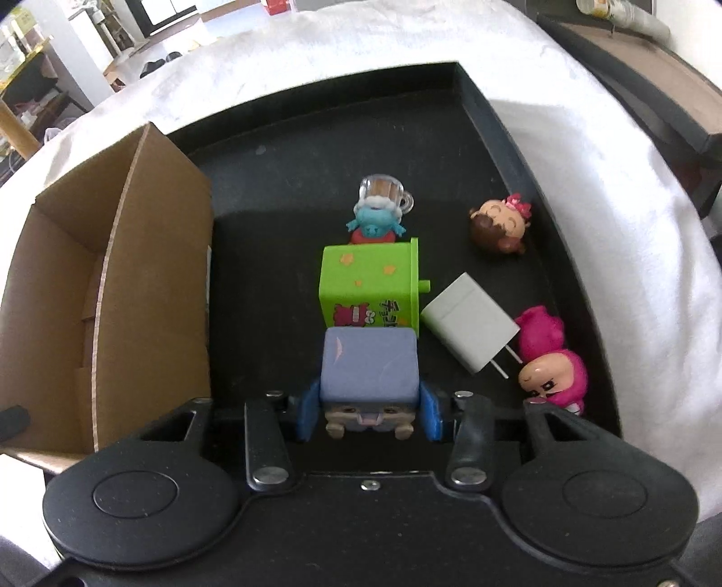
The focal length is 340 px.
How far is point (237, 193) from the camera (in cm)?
25.1
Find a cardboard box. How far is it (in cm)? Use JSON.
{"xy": [104, 306], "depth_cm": 10.7}
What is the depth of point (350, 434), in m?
0.177
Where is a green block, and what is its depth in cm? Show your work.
Location: (369, 284)
Edge pixels: (320, 278), (430, 287)
Apparent size = sqrt((430 - 320)^2 + (287 - 278)^2) = 110 px
True size ≈ 5.5 cm
Distance from the camera = focal length * true size / apparent size = 340 * 5.5 / 110 = 17.0 cm
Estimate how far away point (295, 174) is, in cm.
25.0
